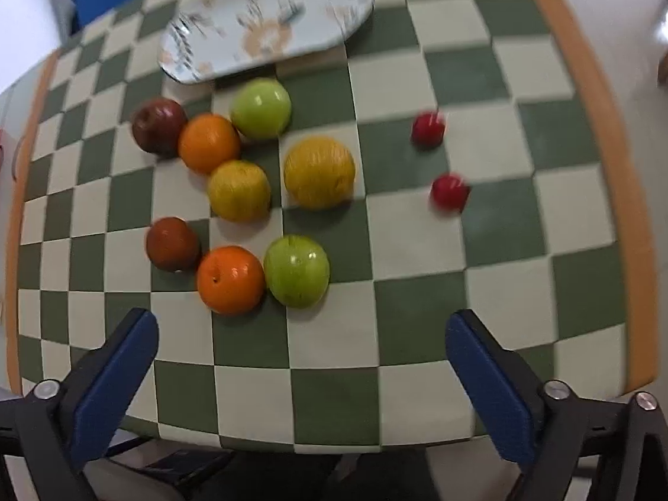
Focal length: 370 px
The physical width of the green apple near (294, 260) comes out to 53 millimetres.
Of the oval floral plate and the red apple near (449, 190), the one nearer the lens is the red apple.
The green apple near (294, 260) is at a depth of 291 millimetres.
